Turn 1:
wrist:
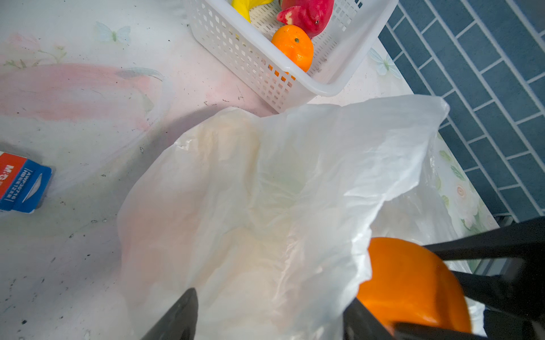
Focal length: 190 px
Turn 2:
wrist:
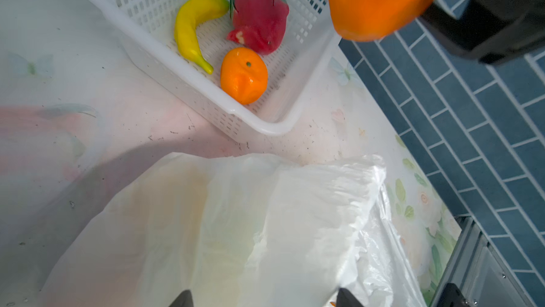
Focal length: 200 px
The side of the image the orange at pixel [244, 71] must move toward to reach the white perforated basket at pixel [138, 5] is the left.
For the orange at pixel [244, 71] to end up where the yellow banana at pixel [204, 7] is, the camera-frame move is 6.4 cm left, 11.0 cm up and 3.6 cm forward.
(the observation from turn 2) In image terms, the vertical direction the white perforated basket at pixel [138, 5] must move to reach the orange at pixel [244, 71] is down.
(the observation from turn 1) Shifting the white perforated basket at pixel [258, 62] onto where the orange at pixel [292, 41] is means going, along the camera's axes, 5.0 cm right, 5.5 cm up and 4.2 cm forward.
